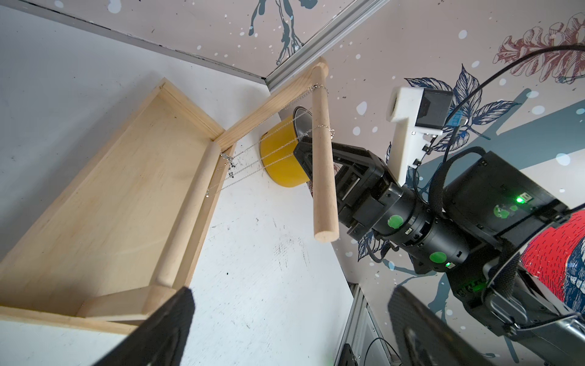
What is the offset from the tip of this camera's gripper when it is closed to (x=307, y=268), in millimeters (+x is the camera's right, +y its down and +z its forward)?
(41, 161, 421)

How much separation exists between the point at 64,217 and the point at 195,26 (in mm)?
386

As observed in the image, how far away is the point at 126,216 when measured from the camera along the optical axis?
25.4cm

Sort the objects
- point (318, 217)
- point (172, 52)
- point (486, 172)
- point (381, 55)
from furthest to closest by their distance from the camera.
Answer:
point (381, 55)
point (172, 52)
point (486, 172)
point (318, 217)

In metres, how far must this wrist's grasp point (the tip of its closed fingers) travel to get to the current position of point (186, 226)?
0.110

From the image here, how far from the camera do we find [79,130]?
0.247m

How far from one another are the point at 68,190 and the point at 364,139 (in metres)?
0.605

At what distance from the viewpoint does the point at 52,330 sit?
185 millimetres

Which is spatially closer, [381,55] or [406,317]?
[406,317]

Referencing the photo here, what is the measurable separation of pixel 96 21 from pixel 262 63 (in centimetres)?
38.8

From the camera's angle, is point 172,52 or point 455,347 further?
point 172,52

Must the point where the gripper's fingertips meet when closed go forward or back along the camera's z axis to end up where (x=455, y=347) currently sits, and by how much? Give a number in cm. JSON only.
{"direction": "back", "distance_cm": 3.3}

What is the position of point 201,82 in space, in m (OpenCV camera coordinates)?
(-0.190, -0.193, 0.437)

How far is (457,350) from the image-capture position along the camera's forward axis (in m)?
0.061

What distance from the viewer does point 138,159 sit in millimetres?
286

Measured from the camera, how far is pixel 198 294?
293 mm

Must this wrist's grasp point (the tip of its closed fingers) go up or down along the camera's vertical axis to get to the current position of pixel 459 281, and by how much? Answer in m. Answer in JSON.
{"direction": "down", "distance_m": 0.049}

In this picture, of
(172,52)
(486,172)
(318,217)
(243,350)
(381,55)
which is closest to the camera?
(318,217)

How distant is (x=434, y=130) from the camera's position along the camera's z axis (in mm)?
184

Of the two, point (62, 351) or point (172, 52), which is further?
point (172, 52)

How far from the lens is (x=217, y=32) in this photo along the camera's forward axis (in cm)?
45.2

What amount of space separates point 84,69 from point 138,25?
0.143 meters

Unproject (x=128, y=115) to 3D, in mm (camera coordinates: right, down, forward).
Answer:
(-235, -86, 296)

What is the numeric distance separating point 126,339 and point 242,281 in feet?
1.040

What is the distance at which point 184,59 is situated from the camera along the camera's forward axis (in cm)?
43.5

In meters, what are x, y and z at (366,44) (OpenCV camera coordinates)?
(0.208, -0.345, 0.566)

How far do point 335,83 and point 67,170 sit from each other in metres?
0.612
